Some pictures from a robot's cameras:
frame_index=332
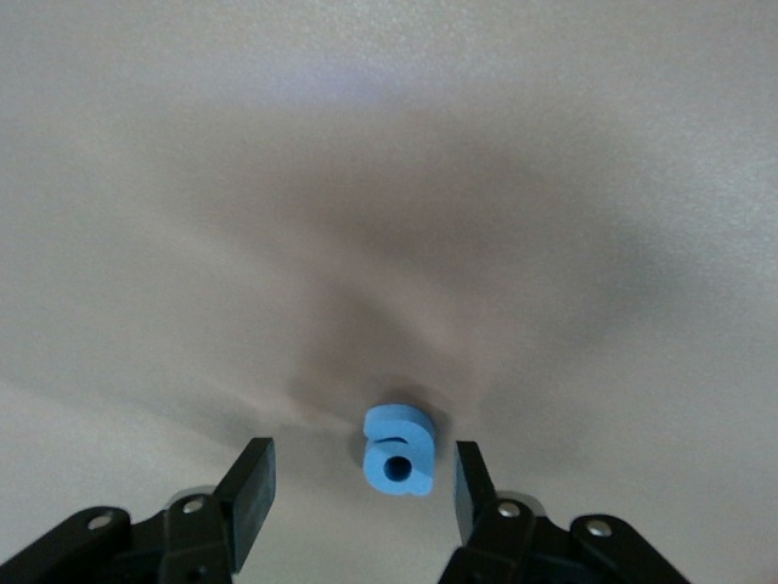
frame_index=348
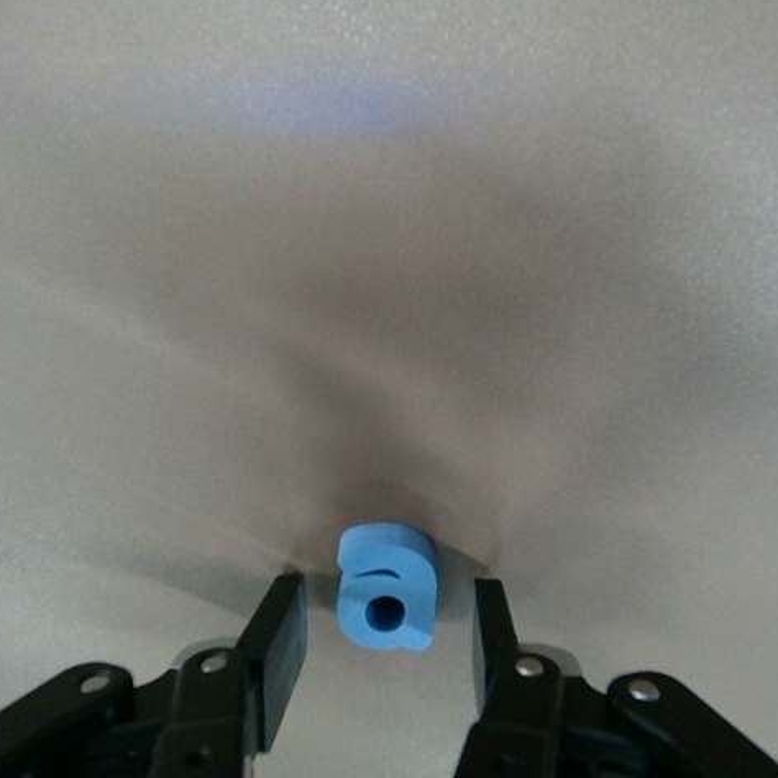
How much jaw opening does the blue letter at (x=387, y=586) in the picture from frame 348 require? 2.3 centimetres.
